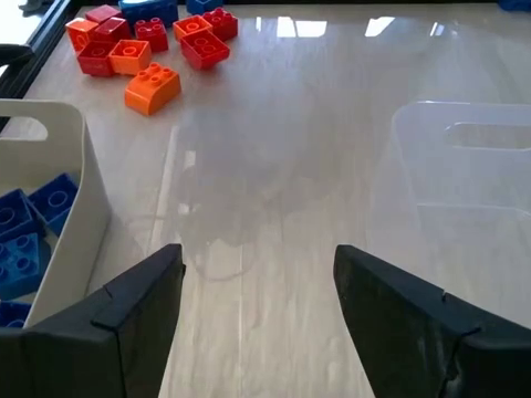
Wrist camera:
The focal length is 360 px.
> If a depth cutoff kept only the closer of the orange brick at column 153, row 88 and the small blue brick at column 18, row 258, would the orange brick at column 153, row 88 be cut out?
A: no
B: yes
B
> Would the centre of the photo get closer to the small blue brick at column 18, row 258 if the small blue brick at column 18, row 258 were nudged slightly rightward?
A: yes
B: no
A
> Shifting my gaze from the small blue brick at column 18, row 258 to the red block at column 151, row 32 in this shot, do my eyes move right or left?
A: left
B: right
B
